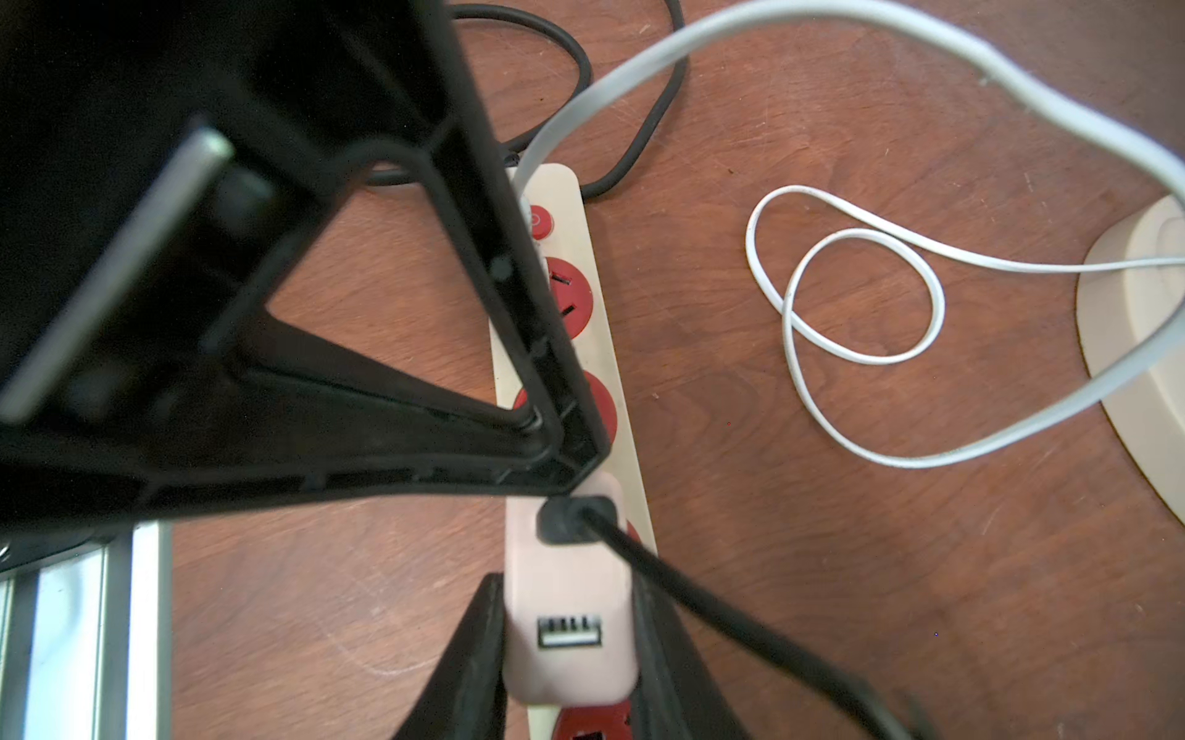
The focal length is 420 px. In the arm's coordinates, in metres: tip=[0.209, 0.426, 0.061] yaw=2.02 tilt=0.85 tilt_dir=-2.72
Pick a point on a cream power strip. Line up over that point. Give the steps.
Cream power strip: pixel (569, 245)
Spot straight below the gripper: (575, 600)
Offset right in the picture ≈ -0.003 m
Offset up in the picture ≈ 0.112 m
Picture right, in the arm's axes = (cos(yaw), sin(yaw)) = (cos(2.02), sin(2.02)) = (-0.434, 0.901)
Picture up, in the arm's axes = (-sin(yaw), cos(yaw)) = (-0.901, -0.434)
Move = offset right × picture right + offset up × picture up = -0.003 × (-0.434, 0.901) + 0.112 × (-0.901, -0.434) = (-0.100, -0.051) m
Target = tip + move = (0.209, 0.426) + (-0.100, -0.051) = (0.109, 0.375) m
Length of the move = √((-0.100)² + (-0.051)²) = 0.112 m
Already lined up (within 0.02 m)? 0.112 ≥ 0.02, so no
